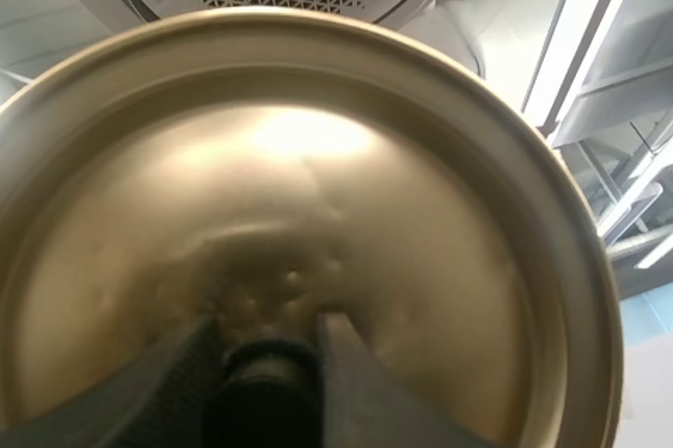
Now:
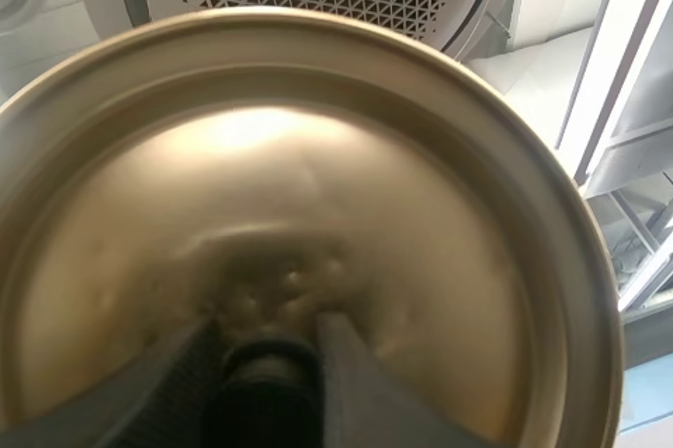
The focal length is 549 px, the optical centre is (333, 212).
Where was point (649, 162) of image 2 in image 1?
[618, 111]
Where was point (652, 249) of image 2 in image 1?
[615, 198]
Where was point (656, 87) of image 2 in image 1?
[629, 35]
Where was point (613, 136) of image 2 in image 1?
[584, 84]
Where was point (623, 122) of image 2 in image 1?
[594, 70]
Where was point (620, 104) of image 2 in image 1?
[593, 51]
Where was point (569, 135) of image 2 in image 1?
[541, 82]
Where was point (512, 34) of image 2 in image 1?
out of view
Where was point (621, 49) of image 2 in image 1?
out of view
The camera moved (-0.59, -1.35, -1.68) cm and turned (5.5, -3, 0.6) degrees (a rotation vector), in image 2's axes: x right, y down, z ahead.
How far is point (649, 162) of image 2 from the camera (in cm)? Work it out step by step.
Match in image 1: (618, 111)
Lens distortion: small
With the camera's turn undone = (618, 111) rotated by (-5.5, 3, -0.6) degrees = (651, 159)
Shift in y = 159 − 162 = -3 px, too small to triangulate
Depth ≈ 274.5 cm
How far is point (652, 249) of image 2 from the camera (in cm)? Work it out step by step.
Match in image 1: (615, 198)
Lens distortion: small
With the camera's turn undone = (615, 198) rotated by (-5.5, 3, -0.6) degrees = (653, 248)
Shift in x = 653 − 652 = 1 px, too small to triangulate
Depth ≈ 416.4 cm
